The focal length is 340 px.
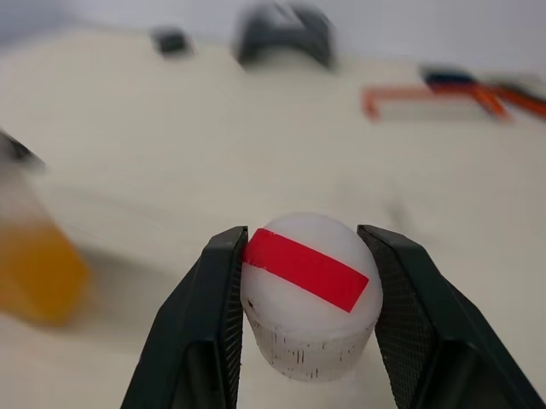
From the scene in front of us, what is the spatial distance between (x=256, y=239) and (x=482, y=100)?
48.6 centimetres

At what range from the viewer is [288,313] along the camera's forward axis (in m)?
0.071

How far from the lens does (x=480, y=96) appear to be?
1.487ft

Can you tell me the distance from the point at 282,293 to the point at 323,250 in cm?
1.3

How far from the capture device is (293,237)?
8.0cm

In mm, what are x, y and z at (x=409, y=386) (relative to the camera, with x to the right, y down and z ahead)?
(29, 38, 68)

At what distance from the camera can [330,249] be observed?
7.7 centimetres

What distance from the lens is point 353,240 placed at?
3.25 inches

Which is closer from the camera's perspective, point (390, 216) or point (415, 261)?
point (415, 261)

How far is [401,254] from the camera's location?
7.7 cm

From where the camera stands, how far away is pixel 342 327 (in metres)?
0.069

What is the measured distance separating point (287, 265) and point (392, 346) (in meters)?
0.031

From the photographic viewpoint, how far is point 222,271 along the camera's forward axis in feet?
0.242

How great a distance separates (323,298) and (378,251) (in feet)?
0.082

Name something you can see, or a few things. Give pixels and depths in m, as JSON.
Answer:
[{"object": "white cap", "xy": [309, 295], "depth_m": 0.071}]

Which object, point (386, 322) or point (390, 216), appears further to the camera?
point (390, 216)

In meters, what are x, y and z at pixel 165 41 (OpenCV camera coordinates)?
(-0.177, -0.279, 0.581)
